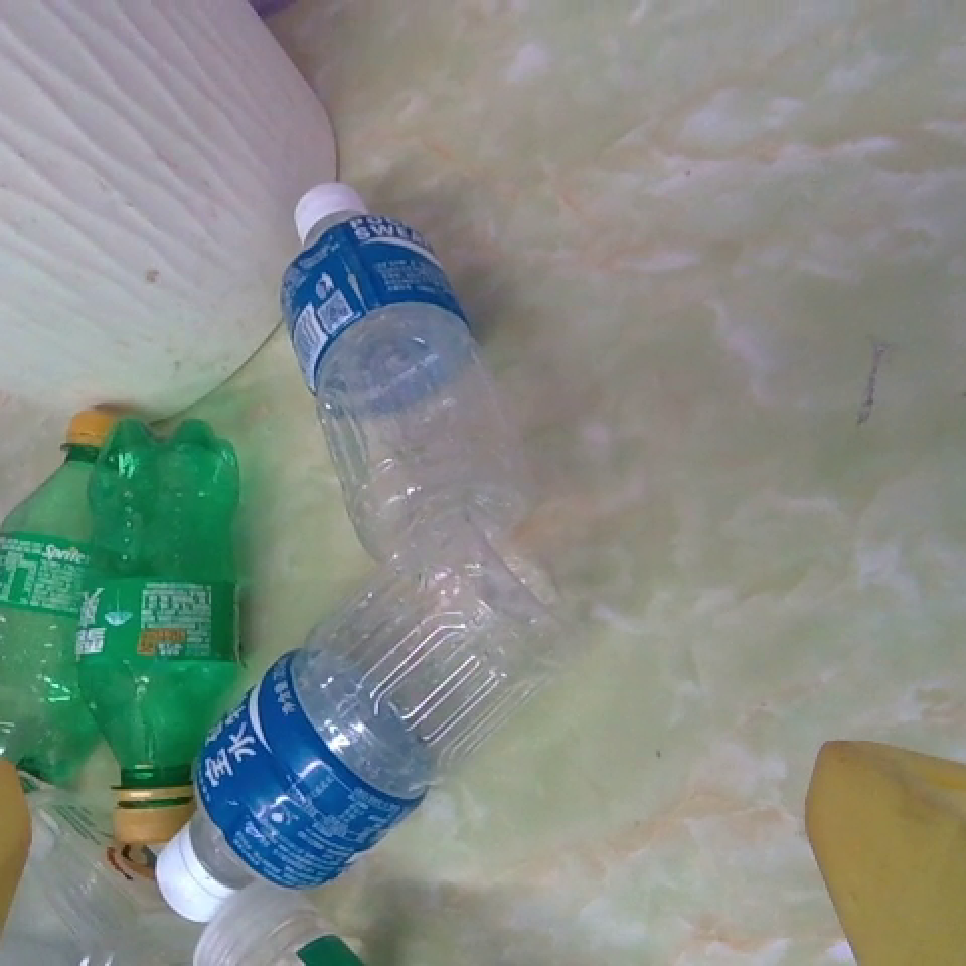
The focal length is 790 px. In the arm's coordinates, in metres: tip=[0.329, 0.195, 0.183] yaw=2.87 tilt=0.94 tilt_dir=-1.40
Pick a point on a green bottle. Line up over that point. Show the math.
Green bottle: pixel (159, 608)
Spot straight below the gripper: (709, 791)
Gap right in the picture ≈ -0.172 m
Gap up in the picture ≈ 0.067 m
Picture right, in the arm's axes = (cos(yaw), sin(yaw)) = (cos(2.87), sin(2.87)) = (-0.963, 0.268)
Picture up, in the arm's axes = (-sin(yaw), cos(yaw)) = (-0.268, -0.963)
Move = gap right × picture right + gap up × picture up = -0.172 × (-0.963, 0.268) + 0.067 × (-0.268, -0.963) = (0.148, -0.111) m
Target = tip + move = (0.329, 0.195) + (0.148, -0.111) = (0.477, 0.084) m
Distance to move = √(0.148² + (-0.111)²) = 0.185 m
Already lined up (within 0.02 m)? 0.185 ≥ 0.02, so no
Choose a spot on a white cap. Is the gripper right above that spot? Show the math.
White cap: pixel (329, 200)
Spot straight below the gripper: (709, 791)
Gap right in the picture ≈ -0.100 m
Gap up in the picture ≈ 0.226 m
Picture right, in the arm's axes = (cos(yaw), sin(yaw)) = (cos(2.87), sin(2.87)) = (-0.963, 0.268)
Picture up, in the arm's axes = (-sin(yaw), cos(yaw)) = (-0.268, -0.963)
Move = gap right × picture right + gap up × picture up = -0.100 × (-0.963, 0.268) + 0.226 × (-0.268, -0.963) = (0.036, -0.244) m
Target = tip + move = (0.329, 0.195) + (0.036, -0.244) = (0.365, -0.049) m
Distance to move = √(0.036² + (-0.244)²) = 0.247 m
Lined up (within 0.02 m)? 0.247 ≥ 0.02, so no
